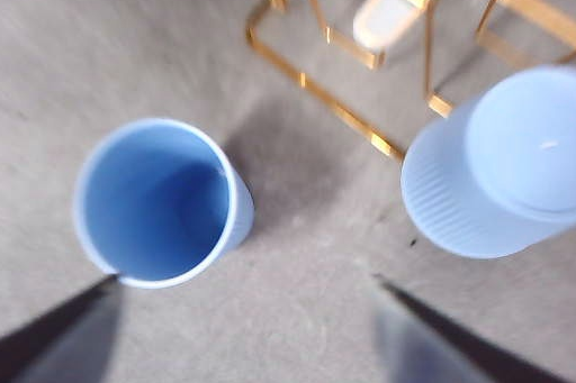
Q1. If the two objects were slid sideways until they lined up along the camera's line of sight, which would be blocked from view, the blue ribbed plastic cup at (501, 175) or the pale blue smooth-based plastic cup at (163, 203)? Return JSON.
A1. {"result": "the pale blue smooth-based plastic cup"}

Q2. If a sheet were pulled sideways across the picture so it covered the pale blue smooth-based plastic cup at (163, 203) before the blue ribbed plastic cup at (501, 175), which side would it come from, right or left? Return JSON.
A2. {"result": "left"}

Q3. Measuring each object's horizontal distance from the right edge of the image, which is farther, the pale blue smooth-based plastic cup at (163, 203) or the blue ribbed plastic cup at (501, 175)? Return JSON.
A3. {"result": "the pale blue smooth-based plastic cup"}

